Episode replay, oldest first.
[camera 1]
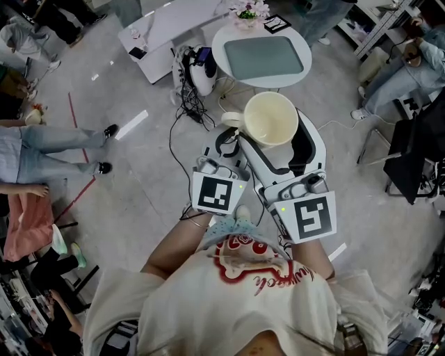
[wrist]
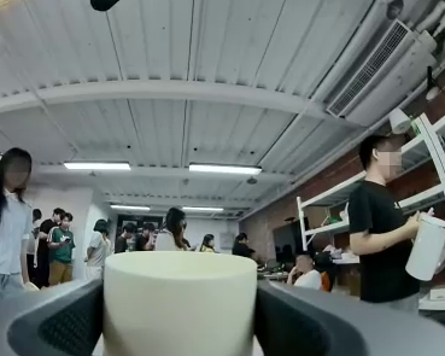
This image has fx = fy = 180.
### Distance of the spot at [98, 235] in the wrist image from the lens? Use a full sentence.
The depth of the spot at [98, 235] in the wrist image is 2.68 meters.

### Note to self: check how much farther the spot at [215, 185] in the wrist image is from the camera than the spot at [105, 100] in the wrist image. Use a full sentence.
Taking the spot at [105, 100] in the wrist image as the reference, the spot at [215, 185] in the wrist image is farther away by 3.06 meters.

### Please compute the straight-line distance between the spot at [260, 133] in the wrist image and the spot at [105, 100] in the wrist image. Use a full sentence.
The distance from the spot at [260, 133] in the wrist image to the spot at [105, 100] in the wrist image is 2.42 meters.

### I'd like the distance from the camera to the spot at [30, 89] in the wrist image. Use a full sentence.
From the lens, the spot at [30, 89] in the wrist image is about 1.38 meters away.

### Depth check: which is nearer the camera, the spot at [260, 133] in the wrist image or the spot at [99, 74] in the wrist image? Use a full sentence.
Comparing the spot at [260, 133] in the wrist image with the spot at [99, 74] in the wrist image, the nearer to the camera is the spot at [99, 74] in the wrist image.

